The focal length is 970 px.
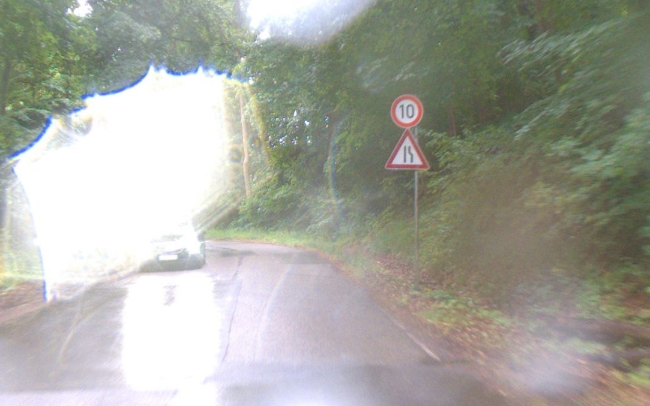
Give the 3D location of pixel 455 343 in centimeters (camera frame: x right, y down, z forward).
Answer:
(150, 155, 1119)

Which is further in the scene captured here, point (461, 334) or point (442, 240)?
point (442, 240)

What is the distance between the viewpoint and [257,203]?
6659cm

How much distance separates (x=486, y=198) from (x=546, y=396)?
14012mm

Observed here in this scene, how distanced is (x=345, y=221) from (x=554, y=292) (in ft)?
122

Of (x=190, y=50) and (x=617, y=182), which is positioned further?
(x=190, y=50)

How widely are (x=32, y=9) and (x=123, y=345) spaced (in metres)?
23.9

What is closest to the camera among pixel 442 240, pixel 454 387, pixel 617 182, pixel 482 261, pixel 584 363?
pixel 454 387

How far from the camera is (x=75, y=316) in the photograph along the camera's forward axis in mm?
14514

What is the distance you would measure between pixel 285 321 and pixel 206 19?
105ft

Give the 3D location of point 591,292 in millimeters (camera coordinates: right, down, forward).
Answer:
(3881, 1252, 14226)

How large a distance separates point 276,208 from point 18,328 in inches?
1979

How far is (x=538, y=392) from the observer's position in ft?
27.0

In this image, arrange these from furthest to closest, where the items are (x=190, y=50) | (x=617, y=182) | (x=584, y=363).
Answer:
(x=190, y=50) > (x=617, y=182) > (x=584, y=363)

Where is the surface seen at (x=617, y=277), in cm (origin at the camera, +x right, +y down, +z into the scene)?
(427, 105, 1426)

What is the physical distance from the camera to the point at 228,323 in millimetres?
13172

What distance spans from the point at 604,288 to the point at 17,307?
9.47 m

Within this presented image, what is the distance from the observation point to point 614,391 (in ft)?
26.2

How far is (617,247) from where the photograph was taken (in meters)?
15.7

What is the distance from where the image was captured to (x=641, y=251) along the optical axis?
14727 mm

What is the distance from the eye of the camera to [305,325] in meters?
13.2

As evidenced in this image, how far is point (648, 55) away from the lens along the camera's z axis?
13729mm
